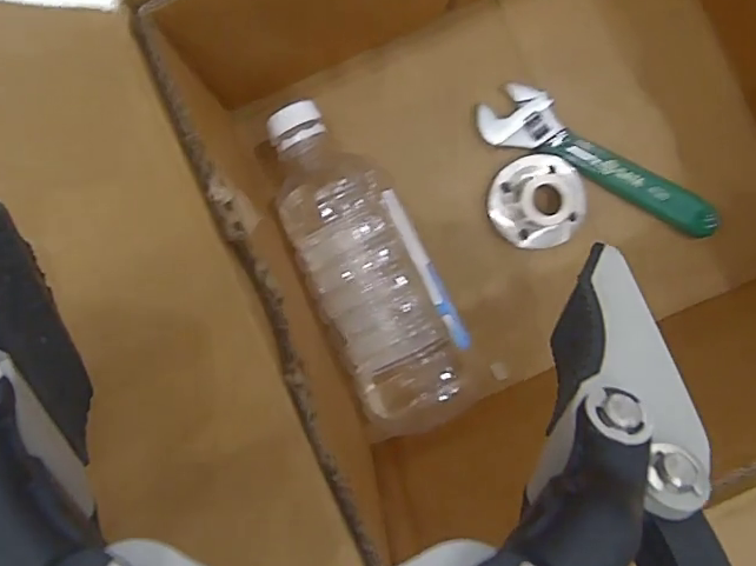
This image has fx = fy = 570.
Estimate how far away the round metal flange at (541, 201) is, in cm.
33.5
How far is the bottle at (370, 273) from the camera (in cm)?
29.4
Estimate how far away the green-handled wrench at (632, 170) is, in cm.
33.0
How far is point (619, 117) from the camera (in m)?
0.342
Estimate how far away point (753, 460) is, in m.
0.181
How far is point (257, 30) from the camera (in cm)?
25.4
